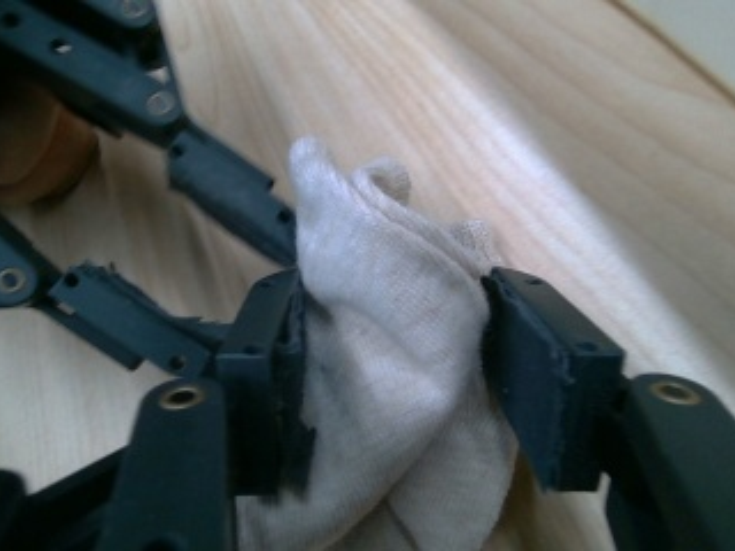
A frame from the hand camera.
How far do you reckon the point at (504,143) is from the point at (407,393) (centimeters)? Roughly is fine. Digits only.
Answer:
8
What is the direct line distance between the point at (508,462) and the point at (683,393) (centimeters)? Roughly is fine. Digits only.
Answer:
3
How far is the point at (446,377) located from the point at (251,414) (centimeters)? Roughly is fine. Digits only.
Answer:
3
how far away is the point at (683,393) from the camera in this shot
In centimeters, please. Roughly is fine. Digits only.
Answer:
7
How far off is the point at (504,143) from whoever took this picture (centimeters)? Roughly is fine. Digits only.
Answer:
13
Depth of the point at (508,462) from the viewer (centimeters)? Roughly is fine. Digits only.
Answer:
8
